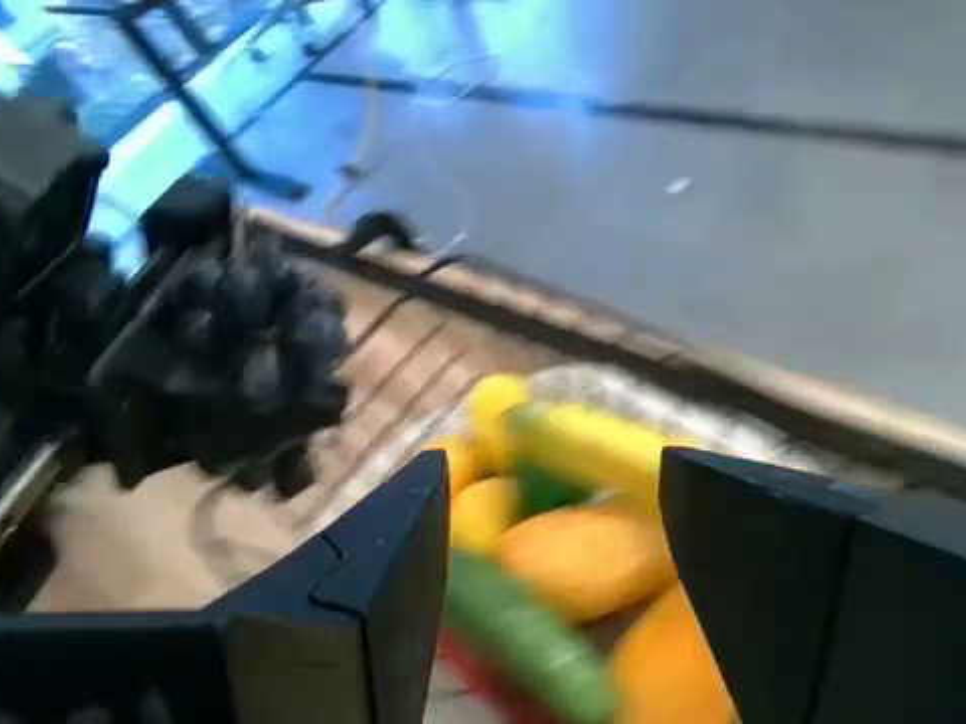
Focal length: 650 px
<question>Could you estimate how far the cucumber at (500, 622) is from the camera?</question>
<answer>308 mm</answer>
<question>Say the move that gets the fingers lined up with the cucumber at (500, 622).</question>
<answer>left: 10 mm, down: 167 mm</answer>
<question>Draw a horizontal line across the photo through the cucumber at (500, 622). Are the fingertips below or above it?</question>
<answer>above</answer>
